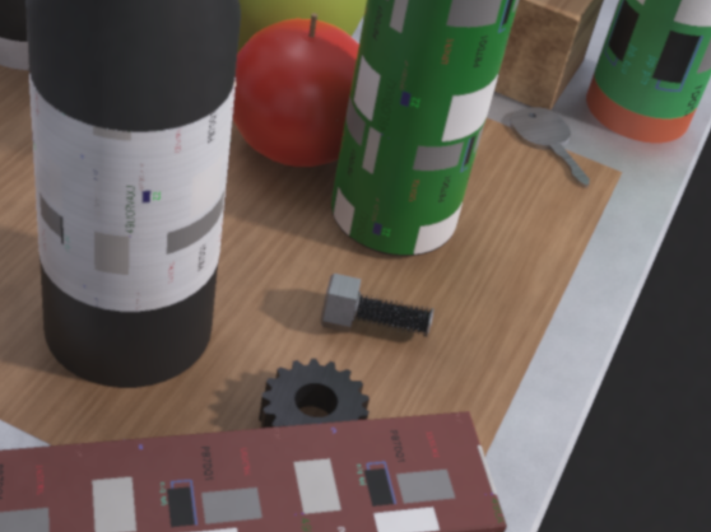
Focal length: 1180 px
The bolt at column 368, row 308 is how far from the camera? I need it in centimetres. Around 44.2 cm
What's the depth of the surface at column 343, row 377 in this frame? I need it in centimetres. Around 41.5 cm
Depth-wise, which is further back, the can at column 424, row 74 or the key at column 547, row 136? The key
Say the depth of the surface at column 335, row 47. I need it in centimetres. Around 47.9 cm
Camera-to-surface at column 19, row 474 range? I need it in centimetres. Around 34.3 cm
